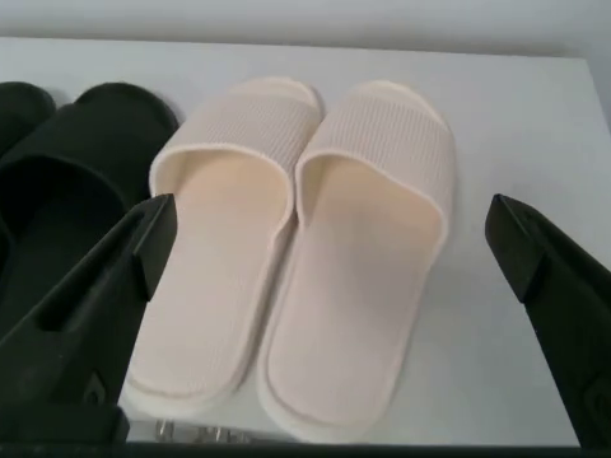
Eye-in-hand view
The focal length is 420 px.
[request] Point (354, 434) vs point (419, 208), which is nearer the lens?
[reply] point (354, 434)
[request] Point (211, 92) vs point (512, 312), which is nearer the lens?
[reply] point (512, 312)
[request] Where along the depth axis is point (185, 201), counting from the camera (mm)? Just the number.
[reply] 288
[request] Find the depth of point (171, 183). In mm, please. Just the number.
[reply] 281
